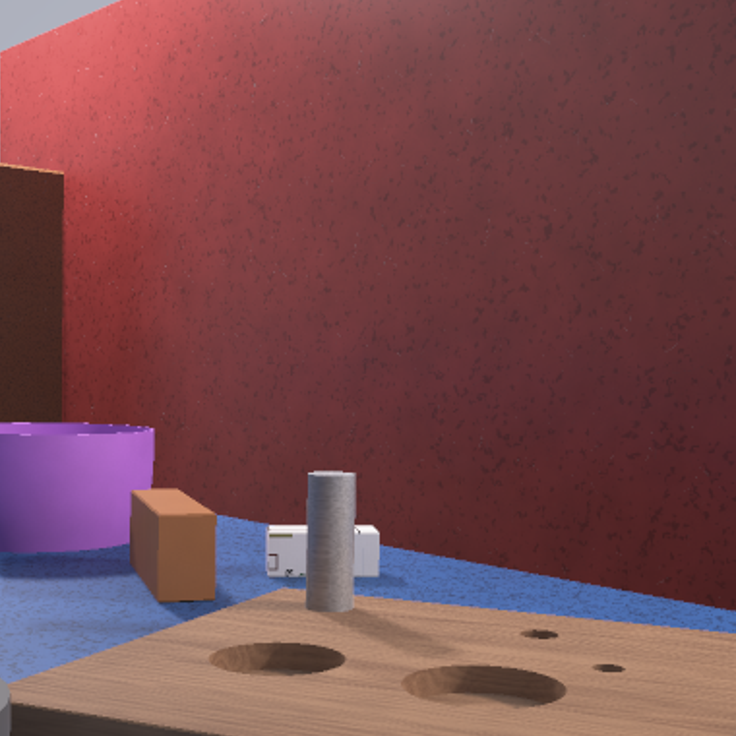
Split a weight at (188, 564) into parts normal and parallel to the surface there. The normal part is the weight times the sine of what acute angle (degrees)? 0 deg
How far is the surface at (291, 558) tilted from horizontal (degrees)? 90 deg
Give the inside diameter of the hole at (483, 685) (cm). 5 centimeters
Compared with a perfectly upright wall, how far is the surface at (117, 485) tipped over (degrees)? 5 deg
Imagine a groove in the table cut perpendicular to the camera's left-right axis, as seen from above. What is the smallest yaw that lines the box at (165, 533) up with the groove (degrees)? 18 deg
